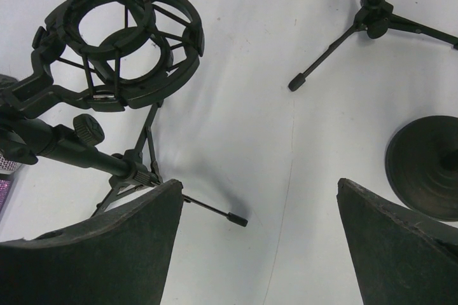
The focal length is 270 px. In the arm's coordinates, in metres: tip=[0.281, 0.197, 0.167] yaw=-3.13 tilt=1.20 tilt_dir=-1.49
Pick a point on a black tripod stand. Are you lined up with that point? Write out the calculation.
Black tripod stand: at (375, 19)
Spot straight below the gripper: (283, 213)
Offset right in the image ≈ 0.109 m
Offset up in the image ≈ 0.205 m
Image right, in the arm's axes = (cos(yaw), sin(yaw)) = (cos(-3.13), sin(-3.13)) = (-1.000, -0.012)
Image up, in the arm's axes = (-sin(yaw), cos(yaw)) = (0.012, -1.000)
Move = offset right * image right + offset up * image up = 0.109 * (-1.000, -0.012) + 0.205 * (0.012, -1.000) = (-0.107, -0.206) m
Target = tip + move = (0.281, 0.197) + (-0.107, -0.206) = (0.174, -0.009) m
Length of the move = sqrt((-0.107)^2 + (-0.206)^2) = 0.232 m
Lined up (within 0.02 m)? 0.232 >= 0.02, so no
